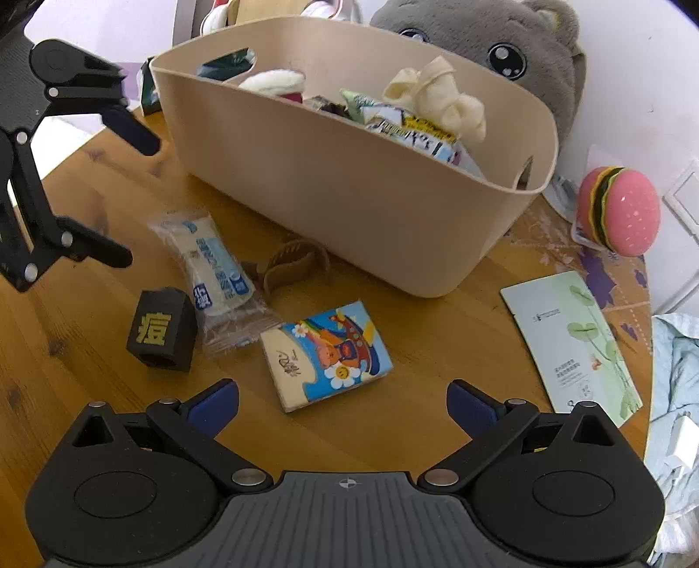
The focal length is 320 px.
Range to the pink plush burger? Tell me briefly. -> The depth is 0.217 m.
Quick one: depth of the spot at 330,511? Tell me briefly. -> Roughly 0.047 m.
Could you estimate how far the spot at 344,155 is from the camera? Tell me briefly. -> 0.146 m or so.
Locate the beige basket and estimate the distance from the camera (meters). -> 357,204, 0.173 m
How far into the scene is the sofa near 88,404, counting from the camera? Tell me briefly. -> I don't see a sofa.
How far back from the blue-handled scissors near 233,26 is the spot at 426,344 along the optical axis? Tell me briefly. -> I'd need a view that shows the blue-handled scissors, and this one doesn't.
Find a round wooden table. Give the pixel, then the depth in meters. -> 437,350, 0.217 m
